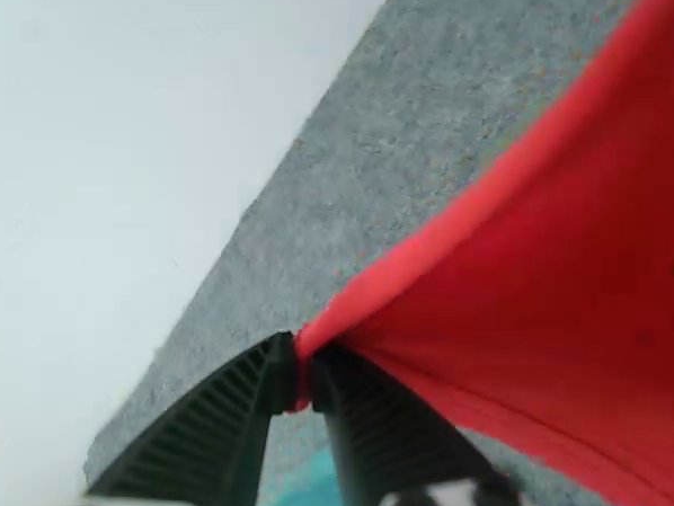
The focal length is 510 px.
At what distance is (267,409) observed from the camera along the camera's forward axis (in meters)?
0.113

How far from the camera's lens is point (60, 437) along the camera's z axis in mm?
575

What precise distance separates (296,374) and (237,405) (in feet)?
0.079

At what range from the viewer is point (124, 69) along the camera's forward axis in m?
0.394

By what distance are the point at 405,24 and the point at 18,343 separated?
463 mm

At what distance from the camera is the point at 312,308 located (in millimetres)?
405

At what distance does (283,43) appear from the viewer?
0.437 metres

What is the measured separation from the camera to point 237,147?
18.50 inches

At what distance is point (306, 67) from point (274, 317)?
22.3 centimetres

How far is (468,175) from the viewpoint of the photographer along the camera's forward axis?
342 mm

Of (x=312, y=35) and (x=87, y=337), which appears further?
(x=87, y=337)

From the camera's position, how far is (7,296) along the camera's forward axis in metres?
0.460

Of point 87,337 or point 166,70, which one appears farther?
point 87,337

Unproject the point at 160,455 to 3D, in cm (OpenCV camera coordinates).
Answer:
(-3.0, 3.5, 8.7)

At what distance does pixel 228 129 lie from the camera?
0.457m

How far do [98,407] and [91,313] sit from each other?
0.433 feet

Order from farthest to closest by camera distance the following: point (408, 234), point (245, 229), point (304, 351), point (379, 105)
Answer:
point (245, 229), point (379, 105), point (408, 234), point (304, 351)

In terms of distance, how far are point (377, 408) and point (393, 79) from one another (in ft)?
1.161

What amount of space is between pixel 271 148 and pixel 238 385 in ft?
1.306

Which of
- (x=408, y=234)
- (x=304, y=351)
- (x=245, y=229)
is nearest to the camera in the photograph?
(x=304, y=351)

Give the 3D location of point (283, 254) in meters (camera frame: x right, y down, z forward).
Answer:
(-0.047, 0.001, 0.446)

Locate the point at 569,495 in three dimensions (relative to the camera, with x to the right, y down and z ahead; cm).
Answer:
(11.5, 12.0, 25.3)

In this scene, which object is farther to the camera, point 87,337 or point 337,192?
point 87,337
